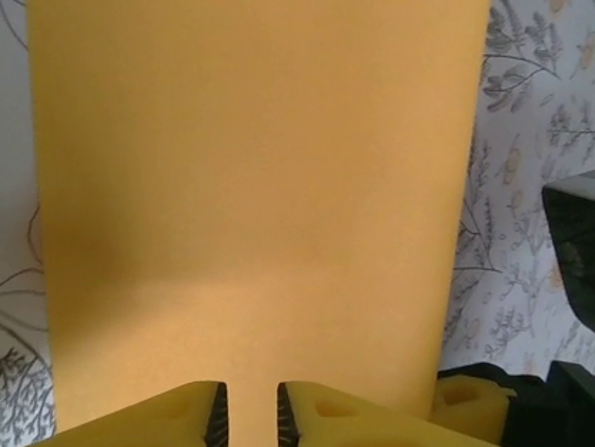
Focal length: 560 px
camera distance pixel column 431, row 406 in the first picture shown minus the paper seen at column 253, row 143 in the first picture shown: 0.060 m.
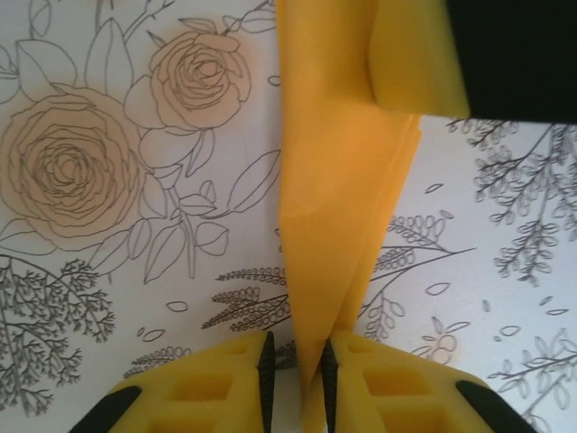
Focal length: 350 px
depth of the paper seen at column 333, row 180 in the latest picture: 0.091 m.
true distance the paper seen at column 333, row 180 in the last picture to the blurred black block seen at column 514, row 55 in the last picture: 0.049 m.
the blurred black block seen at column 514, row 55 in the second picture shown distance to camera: 0.048 m.
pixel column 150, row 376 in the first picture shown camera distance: 0.113 m.
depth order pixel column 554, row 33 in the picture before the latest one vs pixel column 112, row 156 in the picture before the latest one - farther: Pixel column 554, row 33 in the picture before the latest one.
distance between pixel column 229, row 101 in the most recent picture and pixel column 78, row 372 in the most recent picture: 0.084 m.
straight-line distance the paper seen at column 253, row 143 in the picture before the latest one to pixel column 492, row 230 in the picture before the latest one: 0.140 m.
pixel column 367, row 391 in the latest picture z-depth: 0.061 m.
